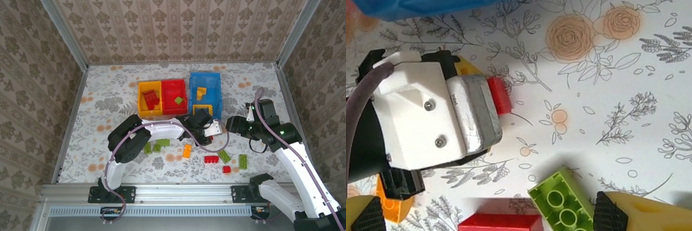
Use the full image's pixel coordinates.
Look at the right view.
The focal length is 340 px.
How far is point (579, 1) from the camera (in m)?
0.277
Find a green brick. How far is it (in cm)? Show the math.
Pixel: (569, 213)
Endpoints: (552, 229), (591, 204)
Size in the image = sqrt((591 - 552)^2 + (229 - 204)^2) = 46 px
True size: about 3.5 cm
Distance from the camera = focal length * true size / size in the image = 340 * 3.5 / 46 = 25.9 cm
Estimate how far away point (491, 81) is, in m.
0.280
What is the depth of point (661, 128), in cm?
24.8
